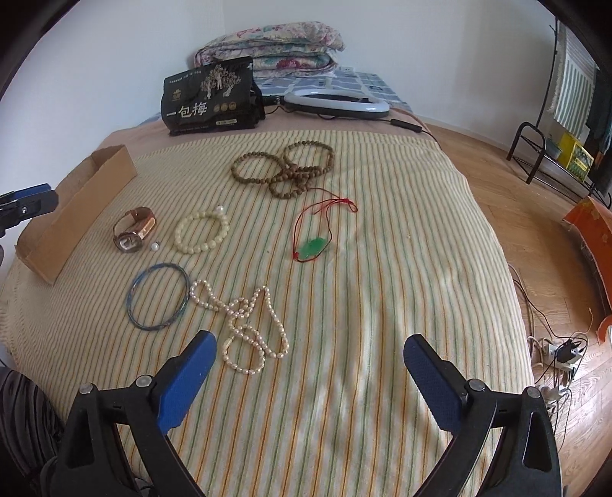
(1) What is the direct line distance between the spot at (x=434, y=231) and the spot at (x=479, y=155)? (Unit: mm)
Solution: Around 1489 mm, point to point.
(2) Find which of the spot at (x=479, y=155) and the spot at (x=269, y=233) lies farther from the camera.
Solution: The spot at (x=479, y=155) is farther.
(3) Estimate the distance that separates the spot at (x=366, y=378) and the spot at (x=269, y=233). (Unit: mm)
Solution: Roughly 152 mm in a straight line.
(4) how far between the spot at (x=239, y=88) and the spot at (x=140, y=237)
(Unit: mm)
Solution: Somewhere around 332 mm.
(5) Let me know the depth of the spot at (x=366, y=378). (Unit: mm)
Solution: Roughly 142 mm from the viewpoint.
(6) What's the range from the camera to the spot at (x=239, y=88)? (Unit: mm)
Solution: About 337 mm from the camera.
